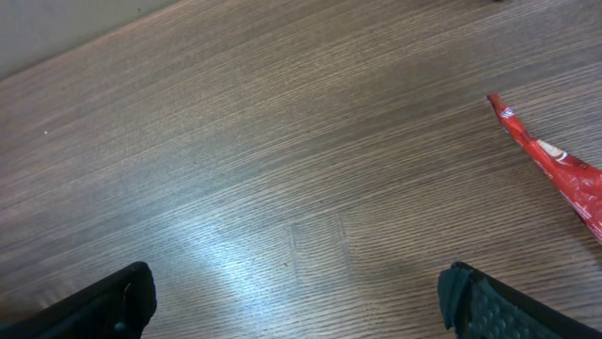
The camera is separated from the red-and-white packet at (576, 177) by 6.7 inches.
Measured sideways from the fingers, the position of the red-and-white packet at (576, 177) is 6.1 inches right.
